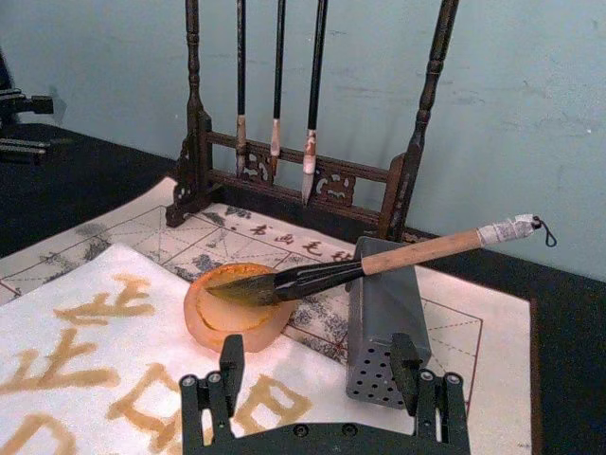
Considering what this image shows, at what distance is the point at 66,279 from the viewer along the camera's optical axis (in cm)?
35.2

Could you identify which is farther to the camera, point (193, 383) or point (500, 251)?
point (500, 251)

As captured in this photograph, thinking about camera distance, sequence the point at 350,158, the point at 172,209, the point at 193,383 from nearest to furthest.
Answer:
the point at 193,383
the point at 172,209
the point at 350,158

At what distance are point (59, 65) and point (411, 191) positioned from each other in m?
0.72

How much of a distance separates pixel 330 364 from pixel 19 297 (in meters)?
0.28

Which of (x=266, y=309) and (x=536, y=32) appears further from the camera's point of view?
(x=536, y=32)

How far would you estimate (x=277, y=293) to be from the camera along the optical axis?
0.979ft

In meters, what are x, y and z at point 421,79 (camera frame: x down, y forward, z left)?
(-0.168, 0.420, -0.137)

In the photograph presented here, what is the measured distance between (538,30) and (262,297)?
360mm

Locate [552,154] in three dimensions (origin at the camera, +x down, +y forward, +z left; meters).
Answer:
(-0.078, 0.391, -0.266)

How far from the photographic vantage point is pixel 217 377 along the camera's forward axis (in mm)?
140

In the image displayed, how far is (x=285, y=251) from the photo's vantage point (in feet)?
1.39

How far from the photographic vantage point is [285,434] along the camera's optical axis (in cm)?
10.1

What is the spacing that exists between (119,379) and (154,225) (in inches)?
8.92

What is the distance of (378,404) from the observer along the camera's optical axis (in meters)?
0.25

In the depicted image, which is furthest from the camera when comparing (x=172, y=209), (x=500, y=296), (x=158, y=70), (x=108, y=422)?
(x=158, y=70)

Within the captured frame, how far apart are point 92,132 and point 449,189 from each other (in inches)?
26.87

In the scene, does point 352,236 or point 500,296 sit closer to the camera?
point 500,296

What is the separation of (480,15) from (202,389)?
0.42 metres

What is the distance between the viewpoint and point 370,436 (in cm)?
10.0

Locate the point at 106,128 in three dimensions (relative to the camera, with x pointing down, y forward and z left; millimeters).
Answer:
(-193, 718, 377)

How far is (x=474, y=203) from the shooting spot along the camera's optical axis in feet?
1.47

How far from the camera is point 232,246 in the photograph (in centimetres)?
42.4
